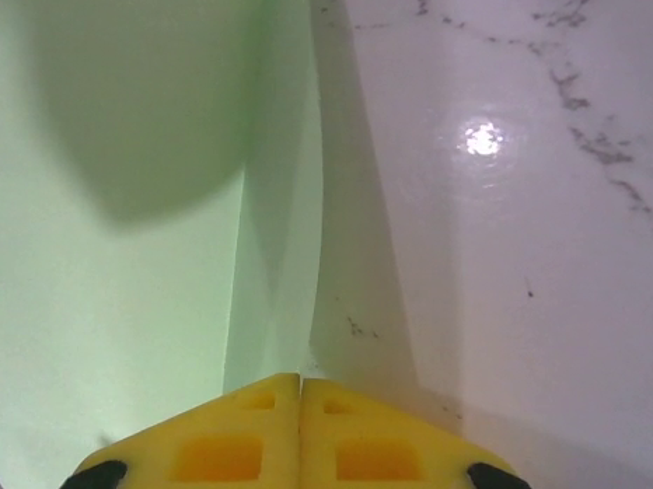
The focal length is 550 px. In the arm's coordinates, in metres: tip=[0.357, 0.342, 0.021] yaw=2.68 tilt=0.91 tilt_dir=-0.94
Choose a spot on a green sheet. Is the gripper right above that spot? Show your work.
Green sheet: at (87, 136)
Where the gripper would land: (329, 395)
Offset right in the image ≈ -0.027 m
Offset up in the image ≈ 0.046 m
Image right, in the arm's axes = (cos(yaw), sin(yaw)) = (cos(2.68), sin(2.68)) = (-0.895, 0.445)
Image up, in the arm's axes = (-sin(yaw), cos(yaw)) = (-0.445, -0.895)
Move = offset right · image right + offset up · image up = -0.027 · (-0.895, 0.445) + 0.046 · (-0.445, -0.895) = (0.004, -0.053) m
New position = tip + move = (0.357, 0.342) + (0.004, -0.053) = (0.361, 0.289) m
Distance to move = √(0.004² + (-0.053)²) = 0.053 m
Lined up (within 0.02 m)? 0.053 ≥ 0.02, so no
